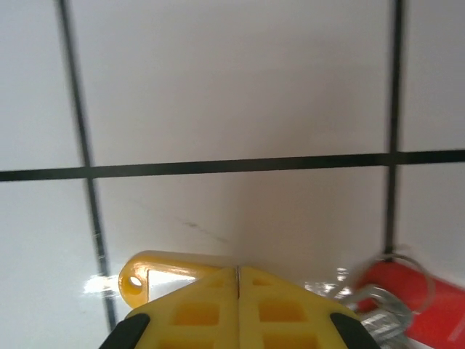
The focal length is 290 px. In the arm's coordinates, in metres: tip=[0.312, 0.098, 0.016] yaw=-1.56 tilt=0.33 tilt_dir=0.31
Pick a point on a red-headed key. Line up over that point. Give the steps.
Red-headed key: pixel (407, 298)
Spot straight below the gripper: (240, 272)
Error right in the picture ≈ 0.054 m
Error up in the picture ≈ -0.005 m
Picture right, in the arm's axes = (cos(yaw), sin(yaw)) = (cos(-1.56), sin(-1.56)) = (0.011, -1.000)
Picture up, in the arm's axes = (-sin(yaw), cos(yaw)) = (1.000, 0.011)
Move = error right × picture right + error up × picture up = 0.054 × (0.011, -1.000) + (-0.005) × (1.000, 0.011) = (-0.004, -0.054) m
New position = tip + move = (0.312, 0.098) + (-0.004, -0.054) = (0.308, 0.044) m
Length of the move = √((-0.004)² + (-0.054)²) = 0.054 m
Already lined up (within 0.02 m)? 0.054 ≥ 0.02, so no
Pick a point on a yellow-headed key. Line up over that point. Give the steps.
Yellow-headed key: pixel (149, 270)
Spot straight below the gripper: (240, 272)
Error right in the picture ≈ -0.033 m
Error up in the picture ≈ 0.000 m
Picture right, in the arm's axes = (cos(yaw), sin(yaw)) = (cos(-1.56), sin(-1.56)) = (0.011, -1.000)
Picture up, in the arm's axes = (-sin(yaw), cos(yaw)) = (1.000, 0.011)
Move = error right × picture right + error up × picture up = -0.033 × (0.011, -1.000) + 0.000 × (1.000, 0.011) = (0.000, 0.033) m
New position = tip + move = (0.312, 0.098) + (0.000, 0.033) = (0.312, 0.131) m
Length of the move = √(0.000² + 0.033²) = 0.033 m
Already lined up (within 0.02 m)? 0.033 ≥ 0.02, so no
